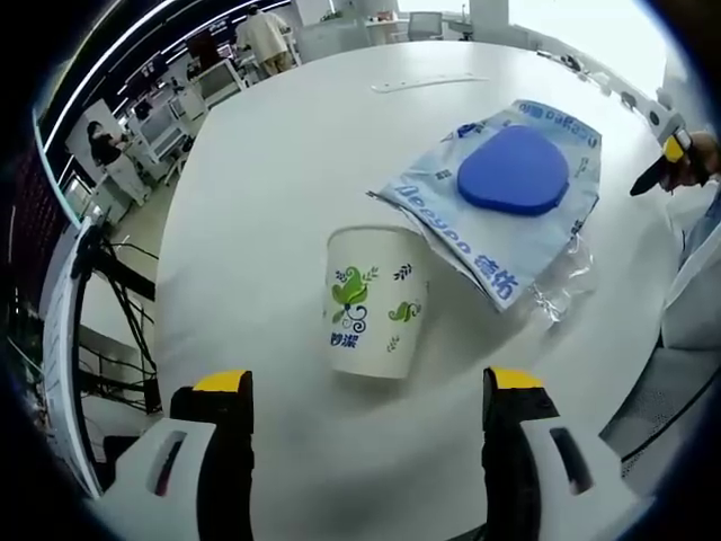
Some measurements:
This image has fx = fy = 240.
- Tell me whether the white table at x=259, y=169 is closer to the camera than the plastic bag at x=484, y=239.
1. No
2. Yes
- 1.
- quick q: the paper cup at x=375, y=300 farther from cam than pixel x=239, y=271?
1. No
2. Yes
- 1.
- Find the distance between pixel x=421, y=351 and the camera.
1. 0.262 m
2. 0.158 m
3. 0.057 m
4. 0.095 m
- 2.
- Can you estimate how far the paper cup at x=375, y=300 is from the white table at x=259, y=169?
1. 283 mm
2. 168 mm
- 1.
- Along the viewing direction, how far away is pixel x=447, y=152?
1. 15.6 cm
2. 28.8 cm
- 1.
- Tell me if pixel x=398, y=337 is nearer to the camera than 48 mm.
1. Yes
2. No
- 2.
